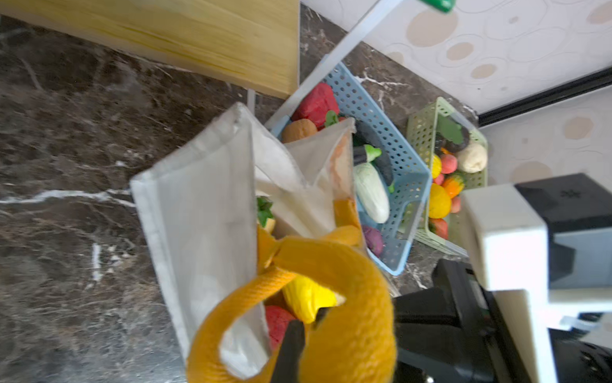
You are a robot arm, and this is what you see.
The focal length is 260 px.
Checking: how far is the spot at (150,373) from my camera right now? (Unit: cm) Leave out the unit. 31.4
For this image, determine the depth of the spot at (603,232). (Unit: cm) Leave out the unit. 8.1
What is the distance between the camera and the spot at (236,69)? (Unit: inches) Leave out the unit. 9.5
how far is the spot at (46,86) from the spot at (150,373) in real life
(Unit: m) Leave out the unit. 0.328
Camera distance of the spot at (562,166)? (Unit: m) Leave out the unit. 0.686
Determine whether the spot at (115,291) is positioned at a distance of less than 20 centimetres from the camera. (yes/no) No.
